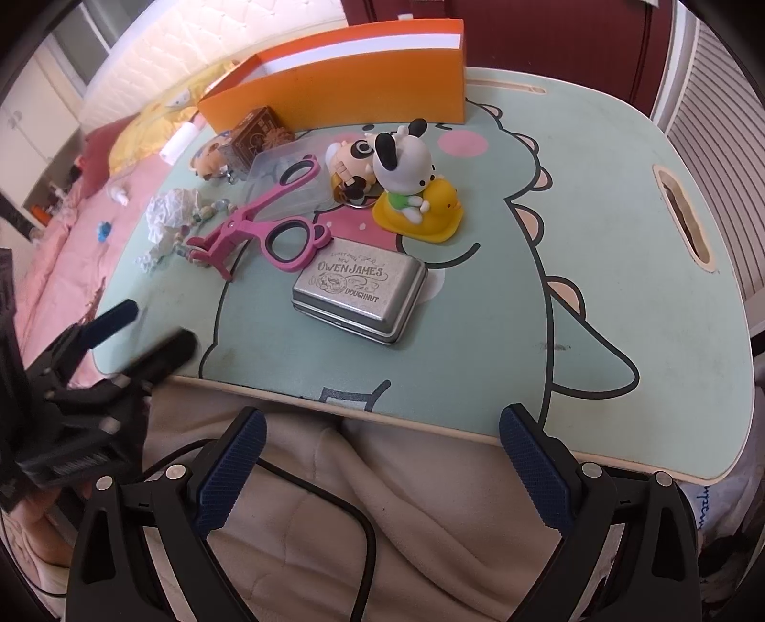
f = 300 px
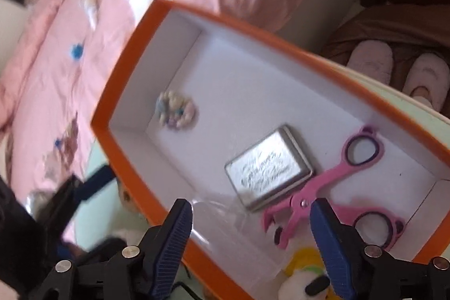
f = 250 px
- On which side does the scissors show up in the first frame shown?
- left
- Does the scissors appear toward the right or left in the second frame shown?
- right
